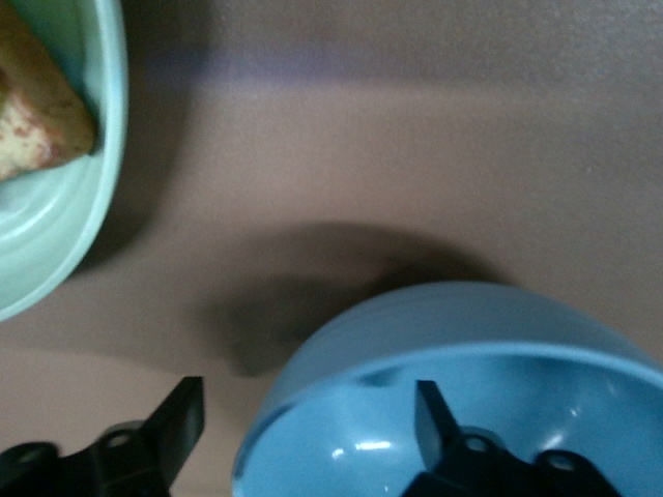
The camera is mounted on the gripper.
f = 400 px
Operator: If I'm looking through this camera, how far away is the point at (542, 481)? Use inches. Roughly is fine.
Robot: 4 inches
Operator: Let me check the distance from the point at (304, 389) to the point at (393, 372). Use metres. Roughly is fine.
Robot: 0.08 metres
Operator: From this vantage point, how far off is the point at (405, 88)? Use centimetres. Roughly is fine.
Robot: 11 centimetres
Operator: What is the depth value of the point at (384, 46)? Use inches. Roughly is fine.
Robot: 4 inches
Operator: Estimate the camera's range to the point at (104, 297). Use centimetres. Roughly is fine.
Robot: 15 centimetres
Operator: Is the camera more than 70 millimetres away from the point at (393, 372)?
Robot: yep
